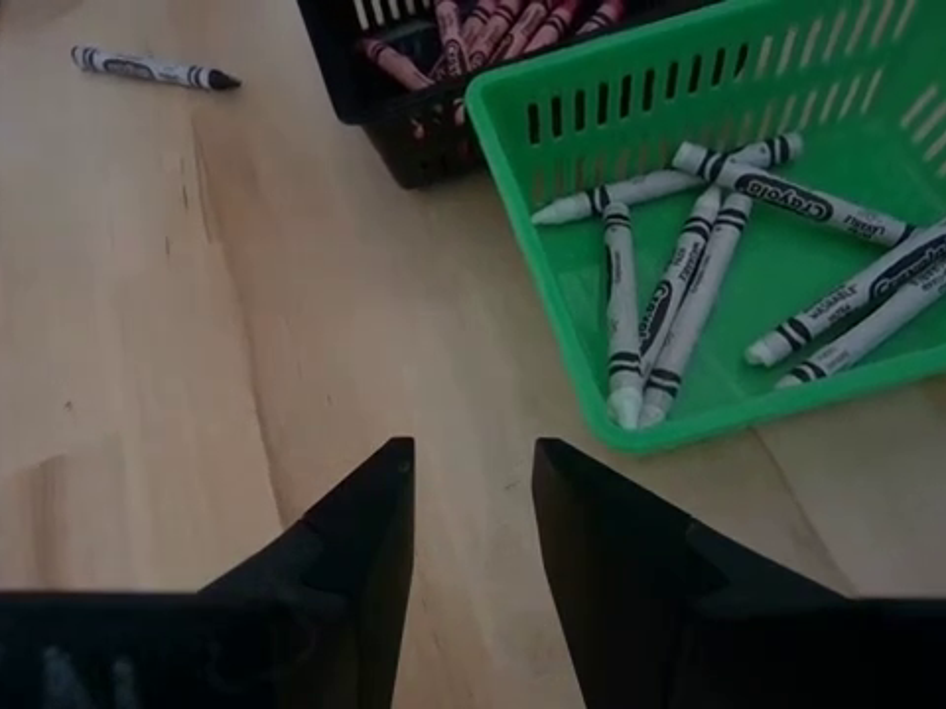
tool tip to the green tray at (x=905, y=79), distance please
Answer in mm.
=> Around 199 millimetres, I'd say.
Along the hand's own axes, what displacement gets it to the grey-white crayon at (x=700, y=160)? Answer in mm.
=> Travel 78 millimetres right, 46 millimetres up and 116 millimetres forward.
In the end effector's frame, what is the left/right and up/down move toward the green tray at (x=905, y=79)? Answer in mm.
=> In gripper coordinates, pointing the fingers straight at the green tray at (x=905, y=79) calls for a shift of 142 millimetres right and 71 millimetres up.
